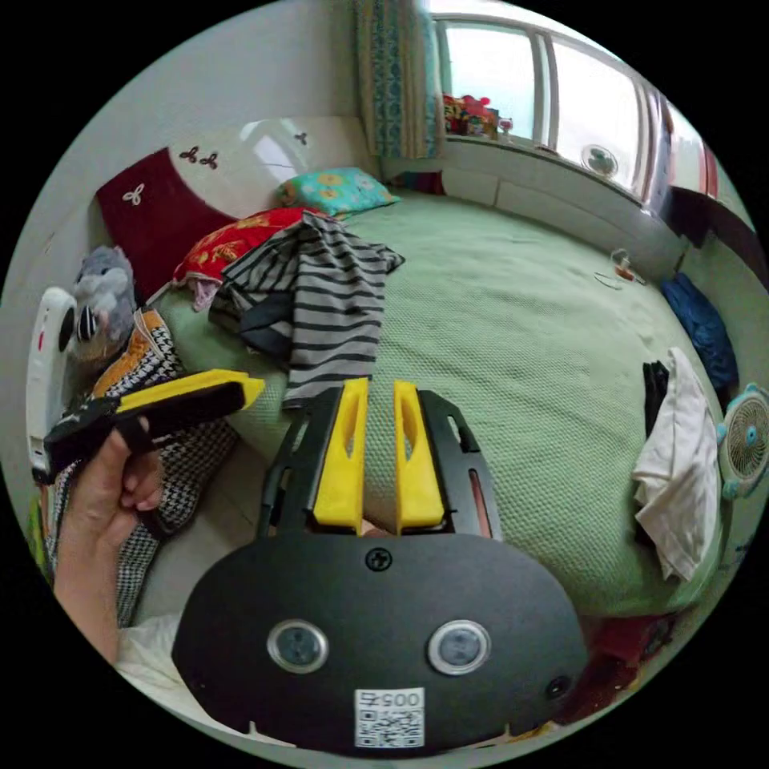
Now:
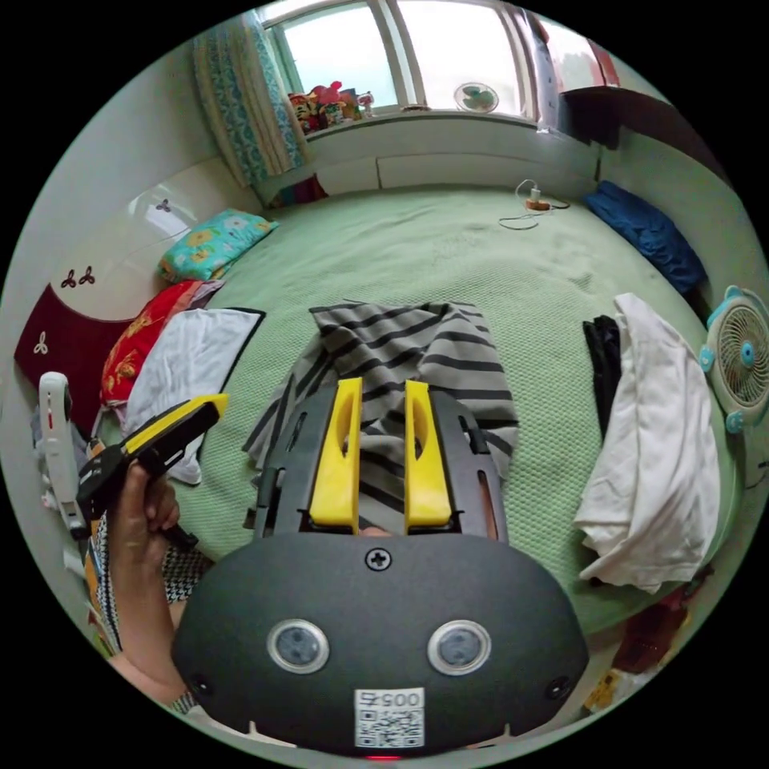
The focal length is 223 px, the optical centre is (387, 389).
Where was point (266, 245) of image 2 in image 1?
[389, 212]
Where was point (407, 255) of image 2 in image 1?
[525, 268]
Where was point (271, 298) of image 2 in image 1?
[408, 253]
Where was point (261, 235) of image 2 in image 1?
[384, 203]
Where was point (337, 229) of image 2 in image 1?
[461, 225]
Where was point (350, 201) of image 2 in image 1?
[468, 207]
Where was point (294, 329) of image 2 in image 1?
[433, 280]
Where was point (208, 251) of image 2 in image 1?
[337, 194]
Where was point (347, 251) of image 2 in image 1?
[474, 245]
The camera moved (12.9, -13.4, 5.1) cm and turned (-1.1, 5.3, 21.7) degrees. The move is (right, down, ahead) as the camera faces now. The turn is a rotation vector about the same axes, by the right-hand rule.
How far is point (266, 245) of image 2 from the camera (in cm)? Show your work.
In image 1: (389, 212)
Lens distortion: too large to triangulate
Estimated depth ≈ 68.9 cm
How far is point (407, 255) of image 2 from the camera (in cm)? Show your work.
In image 1: (525, 268)
Lens distortion: too large to triangulate
Estimated depth ≈ 43.5 cm
